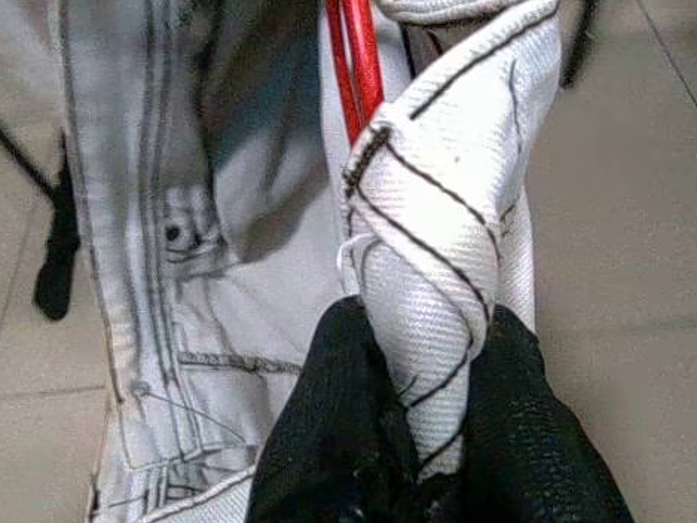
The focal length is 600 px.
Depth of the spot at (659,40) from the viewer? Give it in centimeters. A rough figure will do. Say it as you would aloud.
one hundred two centimetres
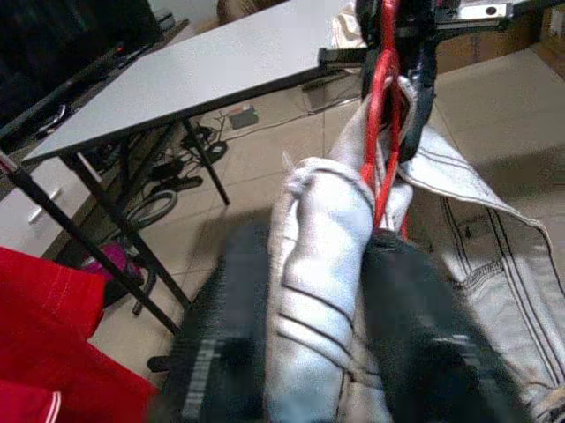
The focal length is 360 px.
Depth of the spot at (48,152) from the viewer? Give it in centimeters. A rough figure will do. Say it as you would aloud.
eighty-one centimetres
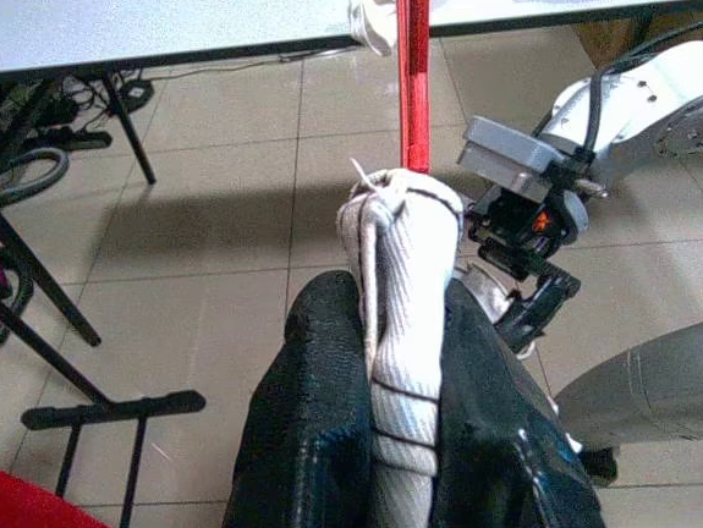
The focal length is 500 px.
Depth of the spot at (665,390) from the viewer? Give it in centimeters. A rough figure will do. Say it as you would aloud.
forty-three centimetres
